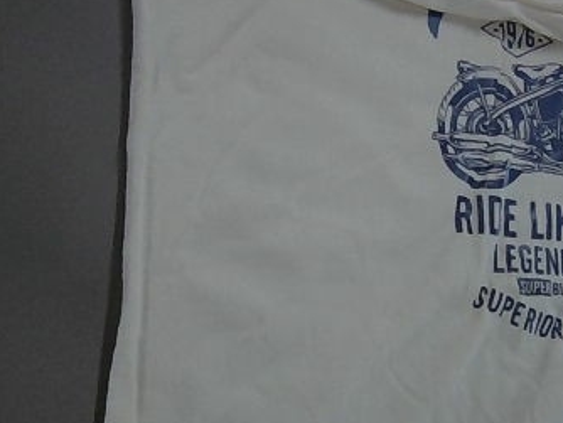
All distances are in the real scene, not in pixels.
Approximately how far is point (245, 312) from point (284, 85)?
0.292 ft

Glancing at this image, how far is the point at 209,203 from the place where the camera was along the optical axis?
0.286 metres

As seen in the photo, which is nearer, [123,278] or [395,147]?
[123,278]

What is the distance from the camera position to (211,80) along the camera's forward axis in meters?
0.294

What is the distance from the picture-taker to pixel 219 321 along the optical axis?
0.921ft

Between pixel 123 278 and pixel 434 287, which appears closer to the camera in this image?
pixel 123 278

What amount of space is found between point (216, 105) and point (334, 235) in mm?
67

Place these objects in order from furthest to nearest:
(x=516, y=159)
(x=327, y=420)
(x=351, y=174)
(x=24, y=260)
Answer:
1. (x=516, y=159)
2. (x=351, y=174)
3. (x=327, y=420)
4. (x=24, y=260)

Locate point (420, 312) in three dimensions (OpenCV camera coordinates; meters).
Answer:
(0.056, 0.041, 0.311)

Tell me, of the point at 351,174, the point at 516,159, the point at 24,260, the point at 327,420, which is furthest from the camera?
the point at 516,159

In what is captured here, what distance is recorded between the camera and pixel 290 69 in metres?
0.307

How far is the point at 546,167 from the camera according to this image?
0.349 m

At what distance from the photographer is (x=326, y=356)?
0.962 ft

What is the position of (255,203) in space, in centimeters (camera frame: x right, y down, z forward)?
(-1.0, -0.3, 29.3)

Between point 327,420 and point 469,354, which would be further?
point 469,354

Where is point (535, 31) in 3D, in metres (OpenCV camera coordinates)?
(0.117, -0.083, 0.359)

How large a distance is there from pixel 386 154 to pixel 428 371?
3.49 inches

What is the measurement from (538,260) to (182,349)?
0.163 meters

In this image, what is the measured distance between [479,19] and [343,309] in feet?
0.483

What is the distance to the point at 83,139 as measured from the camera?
27.4 centimetres

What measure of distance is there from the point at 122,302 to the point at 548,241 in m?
0.188

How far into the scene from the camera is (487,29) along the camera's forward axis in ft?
1.142

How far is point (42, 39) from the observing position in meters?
0.274
